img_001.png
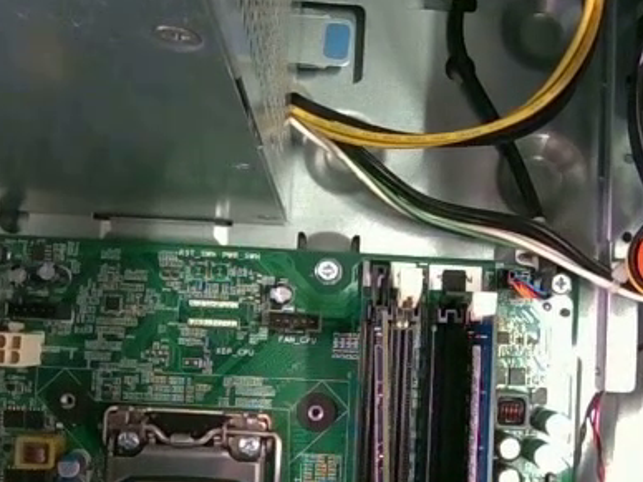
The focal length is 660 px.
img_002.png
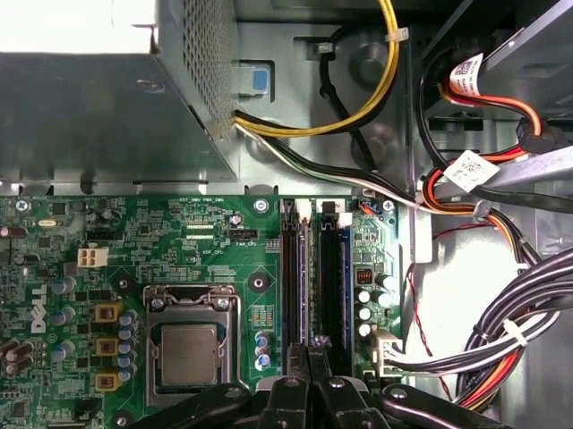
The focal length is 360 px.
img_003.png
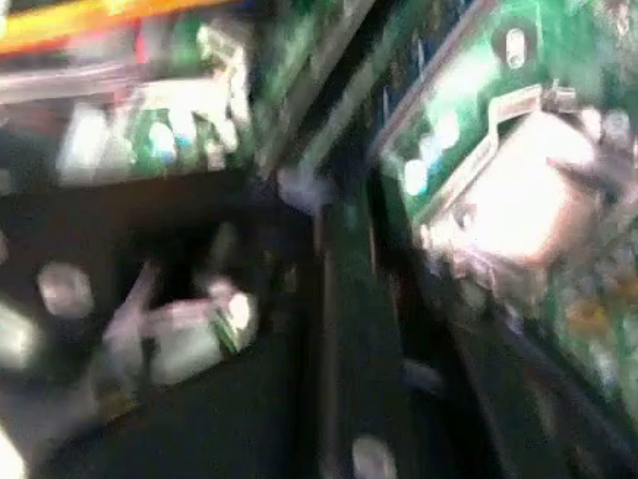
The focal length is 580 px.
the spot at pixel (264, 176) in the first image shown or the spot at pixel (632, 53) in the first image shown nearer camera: The spot at pixel (264, 176) in the first image shown
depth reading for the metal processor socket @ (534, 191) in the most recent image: 17.6 centimetres
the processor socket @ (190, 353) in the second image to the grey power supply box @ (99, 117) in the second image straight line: 14.0 centimetres
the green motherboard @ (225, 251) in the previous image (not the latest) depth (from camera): 20.1 centimetres
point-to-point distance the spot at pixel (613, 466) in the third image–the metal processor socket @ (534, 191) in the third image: 9.7 centimetres
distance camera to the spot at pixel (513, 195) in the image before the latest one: 14.0 centimetres
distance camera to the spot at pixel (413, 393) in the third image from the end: 19.4 centimetres
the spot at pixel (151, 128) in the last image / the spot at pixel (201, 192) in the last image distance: 7.7 centimetres
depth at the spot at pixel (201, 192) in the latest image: 11.0 centimetres
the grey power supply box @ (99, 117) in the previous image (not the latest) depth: 9.3 centimetres
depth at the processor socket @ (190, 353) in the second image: 19.1 centimetres
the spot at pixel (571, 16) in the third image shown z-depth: 14.9 centimetres
